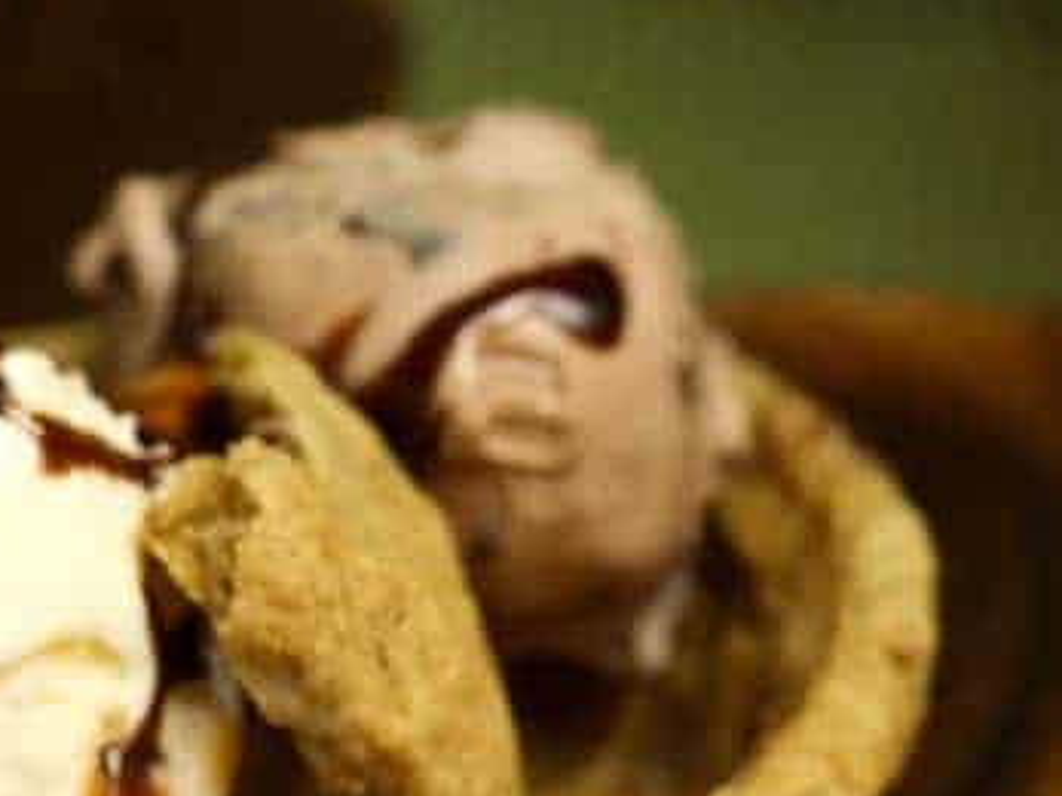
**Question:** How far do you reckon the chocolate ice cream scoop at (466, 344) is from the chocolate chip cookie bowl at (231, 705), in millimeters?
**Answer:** 45 millimeters.

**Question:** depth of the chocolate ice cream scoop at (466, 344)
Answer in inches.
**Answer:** 20.9 inches.

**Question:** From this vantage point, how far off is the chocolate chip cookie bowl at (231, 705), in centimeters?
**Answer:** 50.4 centimeters.

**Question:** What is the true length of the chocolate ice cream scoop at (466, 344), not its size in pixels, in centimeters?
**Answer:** 5.9 centimeters.

